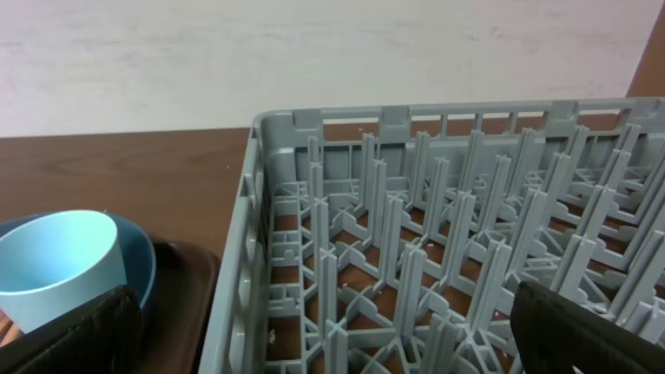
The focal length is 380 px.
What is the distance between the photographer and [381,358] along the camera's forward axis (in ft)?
0.825

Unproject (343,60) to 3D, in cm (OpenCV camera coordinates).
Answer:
(1.6, -19.0, 57.1)

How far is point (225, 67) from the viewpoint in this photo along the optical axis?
55.8 cm

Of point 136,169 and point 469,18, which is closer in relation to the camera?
point 136,169

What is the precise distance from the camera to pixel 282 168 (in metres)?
0.420

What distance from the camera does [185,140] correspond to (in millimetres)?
568

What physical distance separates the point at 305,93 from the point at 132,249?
0.369 metres

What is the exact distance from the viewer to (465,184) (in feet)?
1.381

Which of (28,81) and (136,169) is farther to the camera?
(28,81)

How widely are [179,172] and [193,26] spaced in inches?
8.29

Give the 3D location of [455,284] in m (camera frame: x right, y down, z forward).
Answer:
(0.099, 0.079, 0.316)

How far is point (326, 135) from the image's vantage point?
59.2 centimetres

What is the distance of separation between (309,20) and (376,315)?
42.2 cm

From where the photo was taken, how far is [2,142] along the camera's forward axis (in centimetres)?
56.5

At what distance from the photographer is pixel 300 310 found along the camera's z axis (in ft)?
0.940

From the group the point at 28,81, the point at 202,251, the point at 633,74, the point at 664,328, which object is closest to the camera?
the point at 664,328

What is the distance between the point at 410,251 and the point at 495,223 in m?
0.195

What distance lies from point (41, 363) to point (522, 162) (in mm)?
429

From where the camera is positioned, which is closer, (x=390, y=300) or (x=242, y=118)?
(x=390, y=300)

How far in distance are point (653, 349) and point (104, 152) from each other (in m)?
0.612

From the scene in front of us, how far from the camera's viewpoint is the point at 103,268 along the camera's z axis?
0.741 feet

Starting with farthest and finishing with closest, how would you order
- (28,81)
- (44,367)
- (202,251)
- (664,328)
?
1. (28,81)
2. (202,251)
3. (664,328)
4. (44,367)

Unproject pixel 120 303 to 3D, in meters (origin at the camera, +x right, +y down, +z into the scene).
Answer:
(-0.048, 0.027, 0.085)
